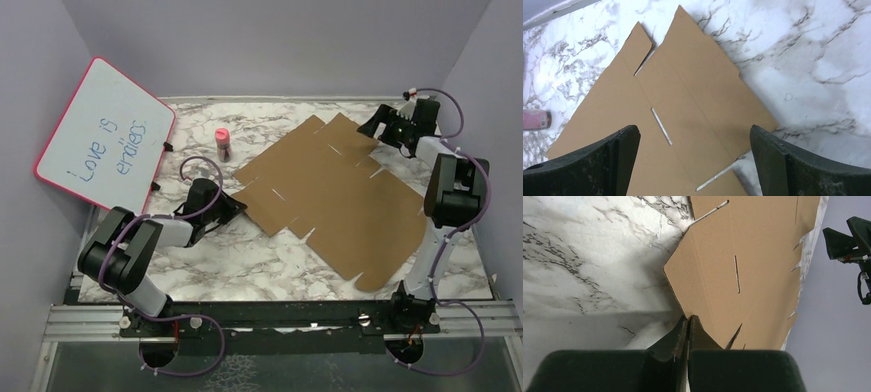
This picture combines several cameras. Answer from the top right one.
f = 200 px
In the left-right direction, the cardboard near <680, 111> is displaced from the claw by 2 cm to the left.
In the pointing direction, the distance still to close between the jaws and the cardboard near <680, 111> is 7 cm.
